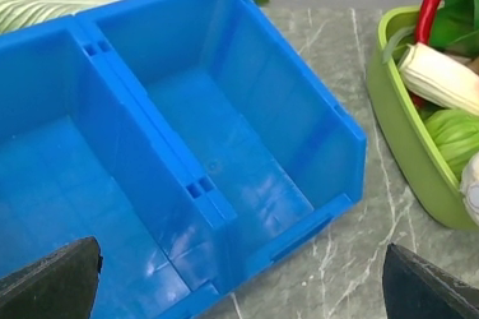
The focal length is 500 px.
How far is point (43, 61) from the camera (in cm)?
38.3
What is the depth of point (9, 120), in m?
0.412
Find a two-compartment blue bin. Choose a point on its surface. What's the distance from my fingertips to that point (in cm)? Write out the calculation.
Where the fingertips would meet: pixel (239, 254), depth: about 14.9 cm
Two-compartment blue bin: pixel (154, 124), depth: about 35.9 cm
Forward = object depth - fingertip depth = 35.9 - 14.9 = 21.0 cm
Right of the fingertips: about -6.9 cm
Down from the fingertips: about -6.8 cm
Total distance = sqrt(forward^2 + right^2 + down^2) = sqrt(21.0^2 + (-6.9)^2 + (-6.8)^2) = 23.1 cm
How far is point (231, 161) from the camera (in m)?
0.495
